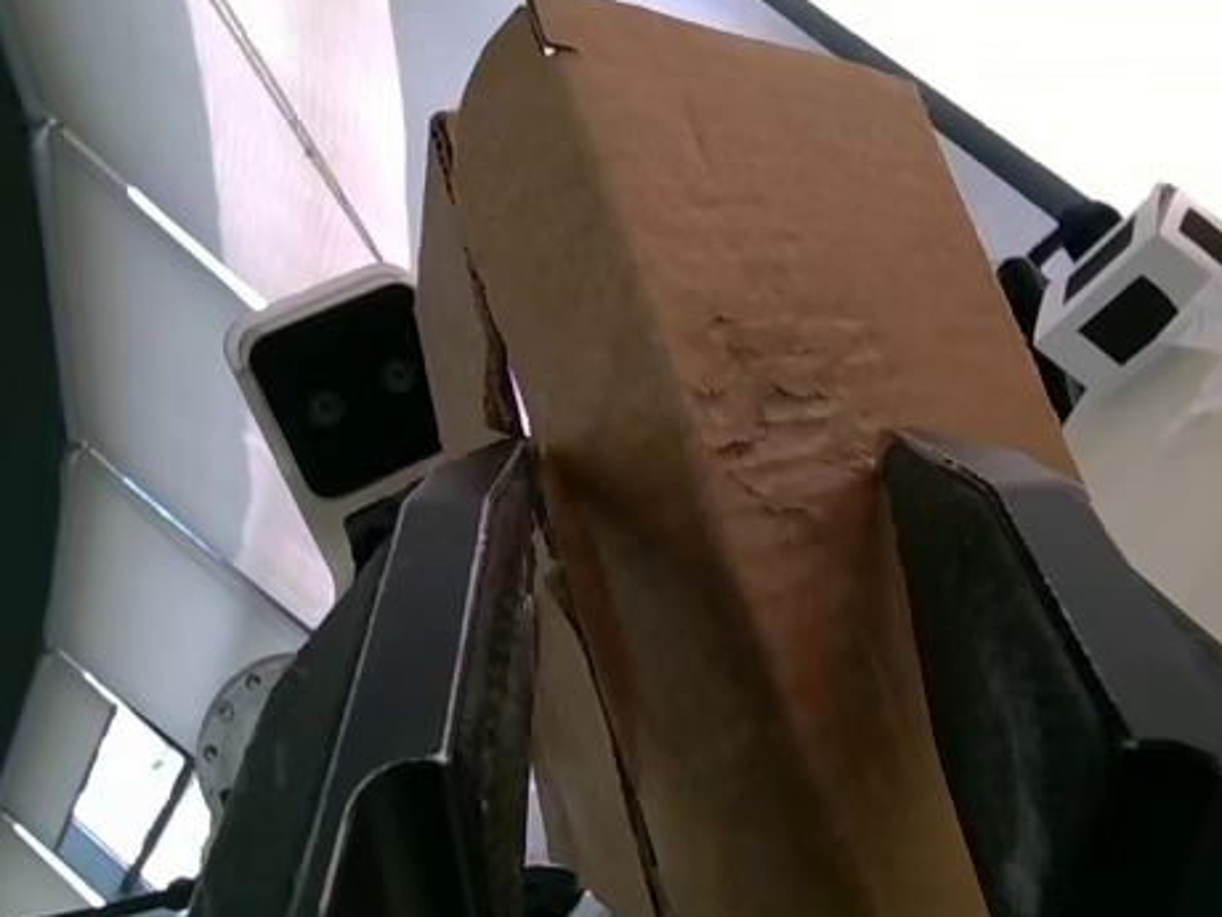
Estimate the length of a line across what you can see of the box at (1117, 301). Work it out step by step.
True size ≈ 12.8 cm
Edge pixels: (1065, 368), (1194, 206)
Apparent size = √((1194 - 1065)² + (368 - 206)²) = 207 px
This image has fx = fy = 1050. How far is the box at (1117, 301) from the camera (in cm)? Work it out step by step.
Depth = focal length · true size / apparent size = 1050 · 12.8 / 207 = 64.9 cm
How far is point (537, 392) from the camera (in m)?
0.107
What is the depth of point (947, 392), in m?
0.112
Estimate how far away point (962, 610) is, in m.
0.078
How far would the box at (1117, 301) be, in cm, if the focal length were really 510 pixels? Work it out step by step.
Depth = focal length · true size / apparent size = 510 · 12.8 / 207 = 31.5 cm
